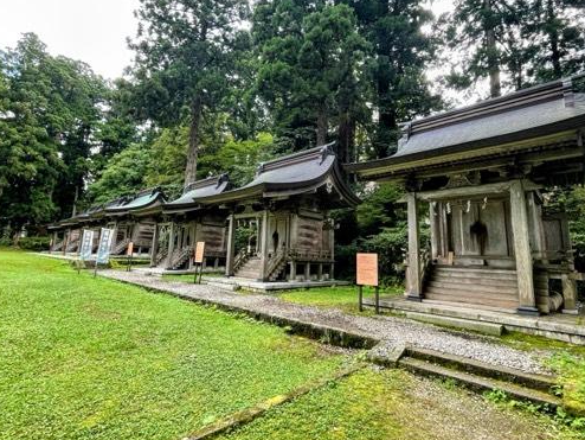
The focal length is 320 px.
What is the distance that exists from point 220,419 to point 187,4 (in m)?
24.5

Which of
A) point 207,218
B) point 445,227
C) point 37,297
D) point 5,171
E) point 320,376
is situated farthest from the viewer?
point 5,171

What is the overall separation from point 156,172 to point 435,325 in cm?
2602

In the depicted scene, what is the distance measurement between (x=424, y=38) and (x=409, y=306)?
1671 cm

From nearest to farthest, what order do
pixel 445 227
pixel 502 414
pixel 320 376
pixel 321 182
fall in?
pixel 502 414 < pixel 320 376 < pixel 445 227 < pixel 321 182

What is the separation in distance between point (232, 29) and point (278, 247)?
1730cm

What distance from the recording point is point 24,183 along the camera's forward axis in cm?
2986

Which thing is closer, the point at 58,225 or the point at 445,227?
the point at 445,227

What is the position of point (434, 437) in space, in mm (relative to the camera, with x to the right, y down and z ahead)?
(1114, 1696, 2624)

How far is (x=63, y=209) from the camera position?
3777 cm

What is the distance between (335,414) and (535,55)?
57.9ft

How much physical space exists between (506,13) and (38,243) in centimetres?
4131

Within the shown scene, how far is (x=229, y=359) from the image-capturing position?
13.5ft

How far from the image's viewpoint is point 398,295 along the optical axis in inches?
333

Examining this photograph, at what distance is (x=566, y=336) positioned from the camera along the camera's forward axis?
5195 mm

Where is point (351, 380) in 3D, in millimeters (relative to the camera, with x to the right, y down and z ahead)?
(637, 1723, 3581)

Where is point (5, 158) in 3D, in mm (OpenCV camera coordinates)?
(-24320, -5274, 26824)

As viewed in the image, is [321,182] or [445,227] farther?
[321,182]

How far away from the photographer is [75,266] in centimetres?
1584

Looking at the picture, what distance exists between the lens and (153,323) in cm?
566

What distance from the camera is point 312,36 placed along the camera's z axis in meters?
14.4

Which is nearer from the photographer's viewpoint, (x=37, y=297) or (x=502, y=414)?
(x=502, y=414)

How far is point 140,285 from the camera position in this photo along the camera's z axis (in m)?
10.2
